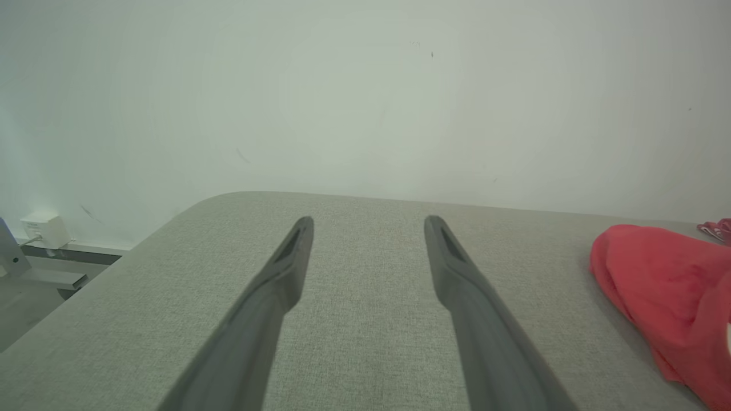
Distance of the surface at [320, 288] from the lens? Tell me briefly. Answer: 0.277 meters.
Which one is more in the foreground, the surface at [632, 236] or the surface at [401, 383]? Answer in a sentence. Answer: Pretty sure it's the surface at [401, 383].
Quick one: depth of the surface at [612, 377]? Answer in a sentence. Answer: That's 0.210 meters.
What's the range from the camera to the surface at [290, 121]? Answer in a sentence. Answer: The surface at [290, 121] sits about 0.591 meters away.
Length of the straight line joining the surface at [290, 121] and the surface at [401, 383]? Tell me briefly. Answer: roughly 0.543 meters
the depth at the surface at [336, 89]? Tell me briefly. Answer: Around 0.561 meters.
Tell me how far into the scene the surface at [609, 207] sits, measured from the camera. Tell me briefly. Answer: Looks like 0.646 meters.
